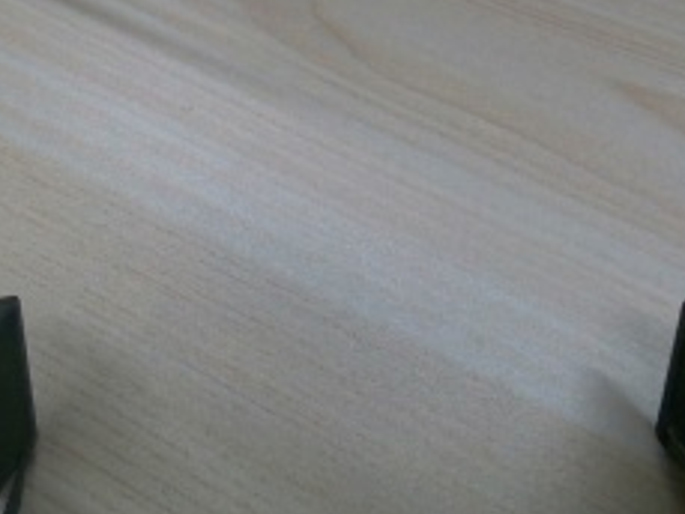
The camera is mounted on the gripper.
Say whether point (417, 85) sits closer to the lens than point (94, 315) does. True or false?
false
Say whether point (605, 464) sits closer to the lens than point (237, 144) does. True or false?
true
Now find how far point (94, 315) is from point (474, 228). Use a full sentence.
The distance from point (474, 228) to point (94, 315) is 6.7 centimetres.
